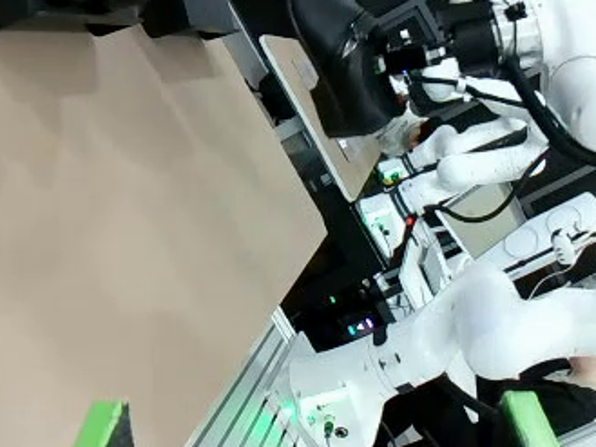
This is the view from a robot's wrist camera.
Q: Which of the spot at (173, 274) or the spot at (308, 151) is the shorter distance from the camera?
A: That would be the spot at (173, 274).
Q: The spot at (86, 187) is how far from the camera?
A: Depth: 56.9 cm.
Q: Not the pixel distance, the real one: how far is the spot at (433, 306) from the spot at (58, 123)?
A: 64.2 cm or so.
Q: Work out whether the spot at (58, 123) or the spot at (540, 6) is the more distant one.
A: The spot at (540, 6) is the farther one.
Q: Can you tell how far the spot at (433, 306) is from the camera?
A: The camera is 99.5 cm from the spot at (433, 306).
Q: What is the depth value of the spot at (116, 167)?
A: Roughly 63.3 cm from the viewpoint.
